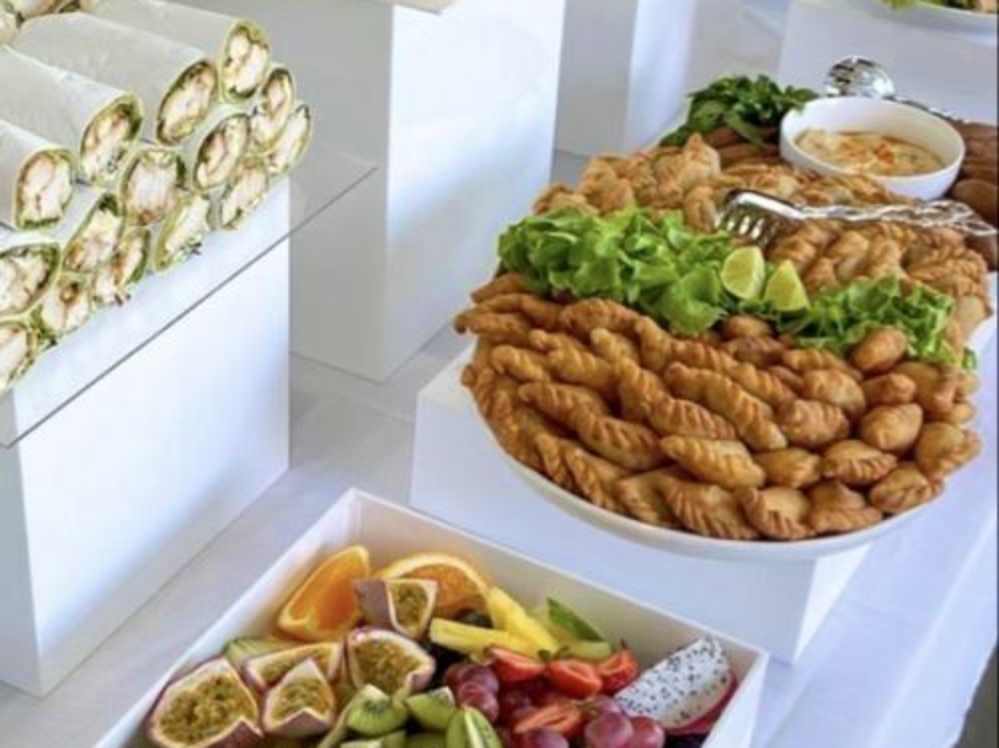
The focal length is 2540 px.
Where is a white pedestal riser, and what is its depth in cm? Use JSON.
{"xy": [599, 553], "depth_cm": 139.1}
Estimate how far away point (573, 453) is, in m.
1.321
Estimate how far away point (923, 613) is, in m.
1.413
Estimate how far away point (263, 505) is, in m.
1.497
